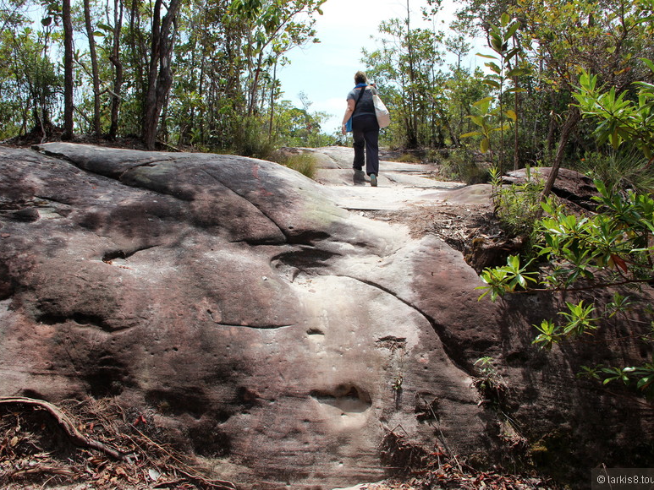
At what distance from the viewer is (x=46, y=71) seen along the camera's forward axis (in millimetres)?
7757

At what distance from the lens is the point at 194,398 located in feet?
9.99

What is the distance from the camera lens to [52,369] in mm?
2992

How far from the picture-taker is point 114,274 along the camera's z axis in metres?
3.51

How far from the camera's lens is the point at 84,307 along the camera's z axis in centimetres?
328

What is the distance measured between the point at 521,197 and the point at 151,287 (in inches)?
124

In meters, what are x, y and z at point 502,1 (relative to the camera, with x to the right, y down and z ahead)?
(3.97, -5.53, 11.26)

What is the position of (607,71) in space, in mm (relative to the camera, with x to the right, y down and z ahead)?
(2809, -1739, 4966)

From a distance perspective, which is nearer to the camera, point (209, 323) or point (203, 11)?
point (209, 323)

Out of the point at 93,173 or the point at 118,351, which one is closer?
the point at 118,351

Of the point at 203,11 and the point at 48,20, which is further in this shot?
the point at 203,11

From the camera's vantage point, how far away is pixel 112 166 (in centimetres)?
471

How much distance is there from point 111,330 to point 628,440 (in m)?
3.37

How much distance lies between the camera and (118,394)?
3.01 m

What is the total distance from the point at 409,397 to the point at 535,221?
1819 millimetres

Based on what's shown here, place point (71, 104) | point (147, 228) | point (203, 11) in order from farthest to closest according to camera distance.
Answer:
point (203, 11)
point (71, 104)
point (147, 228)

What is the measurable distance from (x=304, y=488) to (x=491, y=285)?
1.57 m

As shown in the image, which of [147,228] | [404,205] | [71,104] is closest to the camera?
[147,228]

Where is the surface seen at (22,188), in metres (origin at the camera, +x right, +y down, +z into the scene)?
(-2.51, -0.46, 4.10)

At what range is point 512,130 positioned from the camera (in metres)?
8.86

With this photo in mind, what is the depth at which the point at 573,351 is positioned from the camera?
3410 mm

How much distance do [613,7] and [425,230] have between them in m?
5.06

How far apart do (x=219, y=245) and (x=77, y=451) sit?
175 centimetres
